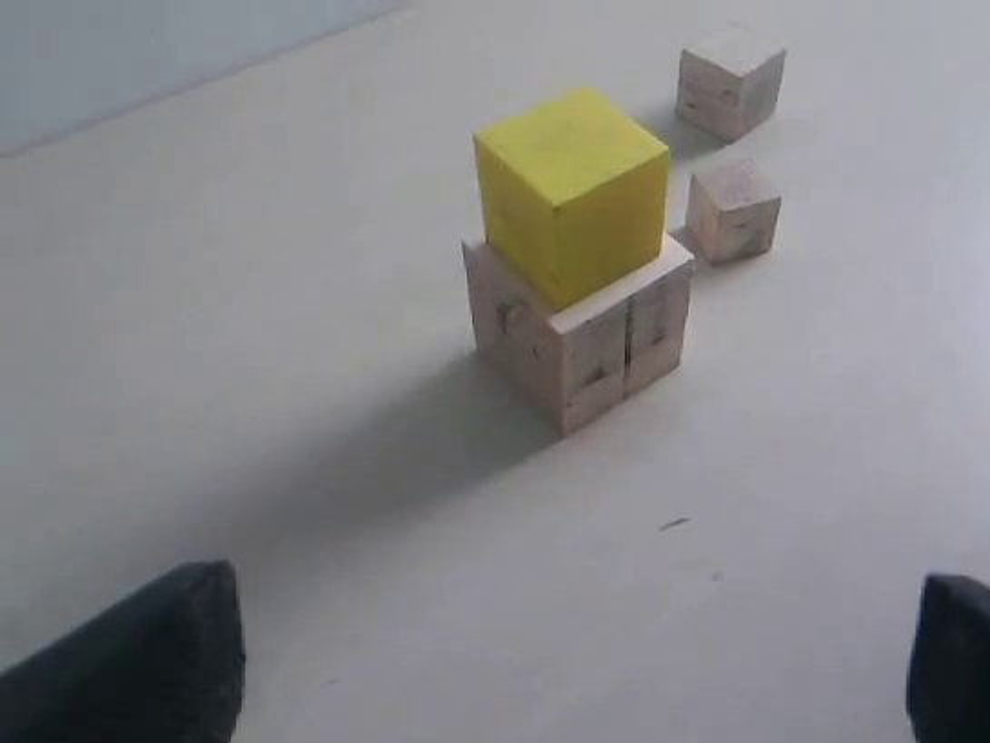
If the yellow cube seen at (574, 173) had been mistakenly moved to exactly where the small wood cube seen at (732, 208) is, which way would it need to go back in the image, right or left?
left

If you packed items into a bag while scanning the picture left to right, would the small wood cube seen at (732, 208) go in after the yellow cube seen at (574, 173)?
yes

